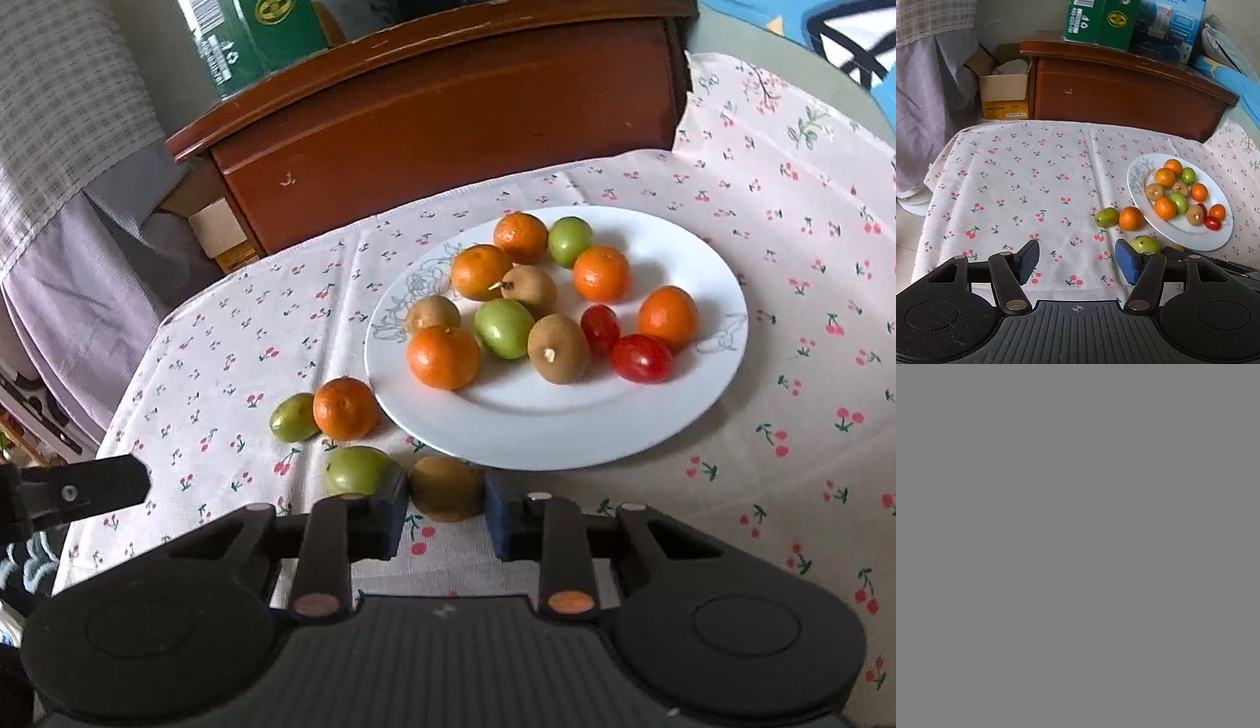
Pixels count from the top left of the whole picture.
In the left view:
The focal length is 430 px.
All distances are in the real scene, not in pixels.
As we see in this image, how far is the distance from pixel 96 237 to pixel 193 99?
1.245 feet

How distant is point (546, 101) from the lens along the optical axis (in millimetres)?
318

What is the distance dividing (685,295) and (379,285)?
0.679 feet

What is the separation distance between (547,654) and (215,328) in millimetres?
387

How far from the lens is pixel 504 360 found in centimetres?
21.0

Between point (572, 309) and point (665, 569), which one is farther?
point (572, 309)

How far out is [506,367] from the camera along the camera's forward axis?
0.679ft

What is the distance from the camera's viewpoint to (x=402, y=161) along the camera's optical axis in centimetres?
35.5

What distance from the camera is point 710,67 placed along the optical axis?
0.243 m

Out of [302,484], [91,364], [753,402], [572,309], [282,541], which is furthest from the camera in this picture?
[91,364]

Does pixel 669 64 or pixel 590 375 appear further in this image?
pixel 669 64

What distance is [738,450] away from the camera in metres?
0.143

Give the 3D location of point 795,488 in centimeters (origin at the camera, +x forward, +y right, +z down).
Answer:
(12.1, 13.4, 4.6)

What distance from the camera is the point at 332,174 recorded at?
1.179 ft

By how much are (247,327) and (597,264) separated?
10.77 inches

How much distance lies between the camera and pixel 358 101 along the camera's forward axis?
311 millimetres

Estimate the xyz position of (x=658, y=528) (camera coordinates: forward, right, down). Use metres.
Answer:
(0.077, 0.043, 0.034)
